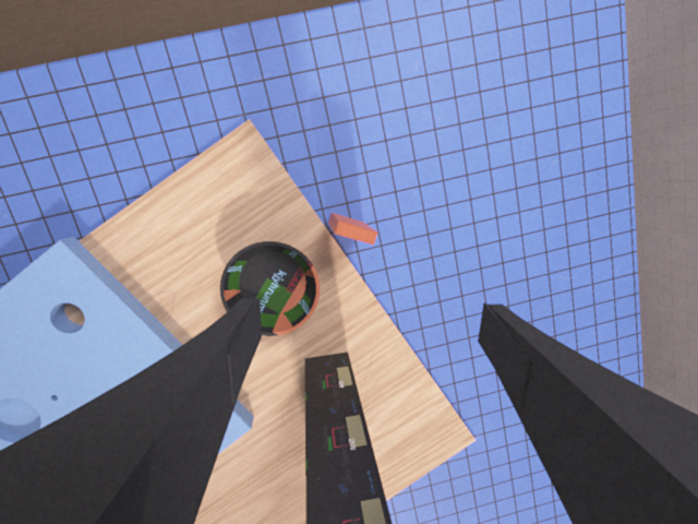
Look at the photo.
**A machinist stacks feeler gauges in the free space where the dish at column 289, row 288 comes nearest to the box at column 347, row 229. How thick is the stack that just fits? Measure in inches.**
1.0 in

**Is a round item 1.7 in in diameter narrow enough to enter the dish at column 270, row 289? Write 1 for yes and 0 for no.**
1

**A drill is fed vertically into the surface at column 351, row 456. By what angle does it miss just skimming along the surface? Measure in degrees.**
0°

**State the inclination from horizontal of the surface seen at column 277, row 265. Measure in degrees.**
0°

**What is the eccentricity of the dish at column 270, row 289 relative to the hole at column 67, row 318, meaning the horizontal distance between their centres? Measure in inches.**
5.1 in

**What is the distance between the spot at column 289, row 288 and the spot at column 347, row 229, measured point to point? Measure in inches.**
3.0 in

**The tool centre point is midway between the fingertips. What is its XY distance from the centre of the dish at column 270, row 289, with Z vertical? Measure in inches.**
2.0 in

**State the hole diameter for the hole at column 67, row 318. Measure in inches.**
0.8 in

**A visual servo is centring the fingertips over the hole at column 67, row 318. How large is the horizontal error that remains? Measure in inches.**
7.0 in

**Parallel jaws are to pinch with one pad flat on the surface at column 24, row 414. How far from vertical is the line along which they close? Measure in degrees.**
0°

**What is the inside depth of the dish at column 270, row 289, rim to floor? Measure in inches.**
0.7 in

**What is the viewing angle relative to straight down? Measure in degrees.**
14°

